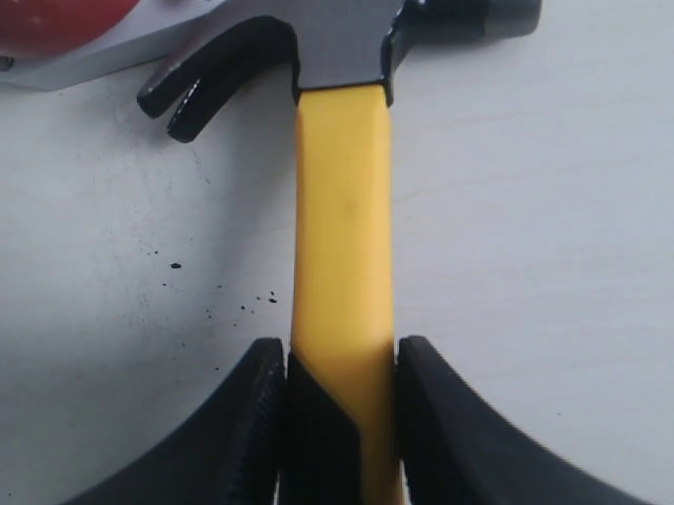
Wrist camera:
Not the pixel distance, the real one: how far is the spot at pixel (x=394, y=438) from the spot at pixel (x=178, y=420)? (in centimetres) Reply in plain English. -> Just about 10.6 centimetres.
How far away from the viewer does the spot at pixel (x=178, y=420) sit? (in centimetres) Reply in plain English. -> Approximately 17.9 centimetres.
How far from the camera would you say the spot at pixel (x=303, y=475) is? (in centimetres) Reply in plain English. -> The camera is 9.5 centimetres from the spot at pixel (x=303, y=475).
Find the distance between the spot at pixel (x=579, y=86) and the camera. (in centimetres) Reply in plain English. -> Looks like 14.8 centimetres.
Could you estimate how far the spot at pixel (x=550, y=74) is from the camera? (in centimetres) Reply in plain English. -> It's about 15.0 centimetres away.
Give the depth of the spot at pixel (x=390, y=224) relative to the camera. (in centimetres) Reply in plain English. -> About 11.0 centimetres from the camera.
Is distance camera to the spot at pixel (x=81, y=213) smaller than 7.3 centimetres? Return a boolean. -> false
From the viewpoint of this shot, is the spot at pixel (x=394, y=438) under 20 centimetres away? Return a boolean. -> true
